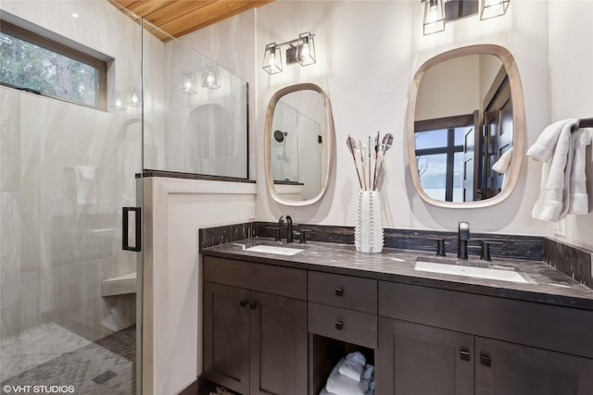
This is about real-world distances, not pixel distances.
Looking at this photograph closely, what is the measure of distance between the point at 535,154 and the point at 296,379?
148 centimetres

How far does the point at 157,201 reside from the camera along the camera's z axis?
1379mm

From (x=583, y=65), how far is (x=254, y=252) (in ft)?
5.62

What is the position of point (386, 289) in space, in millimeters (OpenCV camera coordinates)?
(394, 400, 1135)

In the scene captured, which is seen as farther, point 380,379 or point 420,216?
point 420,216

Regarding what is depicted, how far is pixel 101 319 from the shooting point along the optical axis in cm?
167

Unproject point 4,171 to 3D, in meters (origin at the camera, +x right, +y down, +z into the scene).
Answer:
(-1.60, -0.14, 1.42)

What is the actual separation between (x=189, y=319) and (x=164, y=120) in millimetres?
1433

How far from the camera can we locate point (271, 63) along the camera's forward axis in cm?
203

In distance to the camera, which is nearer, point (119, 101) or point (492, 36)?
point (492, 36)

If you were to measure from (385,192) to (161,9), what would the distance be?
7.71 ft

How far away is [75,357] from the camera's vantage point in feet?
5.05

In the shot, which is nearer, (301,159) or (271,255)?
(271,255)

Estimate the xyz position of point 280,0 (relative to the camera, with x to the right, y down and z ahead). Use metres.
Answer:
(-0.13, -1.56, 2.06)

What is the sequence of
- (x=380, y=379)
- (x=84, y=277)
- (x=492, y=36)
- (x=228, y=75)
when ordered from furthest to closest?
(x=228, y=75)
(x=84, y=277)
(x=492, y=36)
(x=380, y=379)

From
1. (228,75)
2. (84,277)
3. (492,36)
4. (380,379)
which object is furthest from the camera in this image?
(228,75)

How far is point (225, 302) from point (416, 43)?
1.96 metres

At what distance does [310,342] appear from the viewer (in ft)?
4.33

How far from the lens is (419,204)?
158 cm

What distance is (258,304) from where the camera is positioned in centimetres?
145

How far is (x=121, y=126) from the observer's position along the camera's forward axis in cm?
184

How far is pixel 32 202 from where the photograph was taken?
1.52 m

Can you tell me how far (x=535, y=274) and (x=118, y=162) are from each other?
7.88 feet
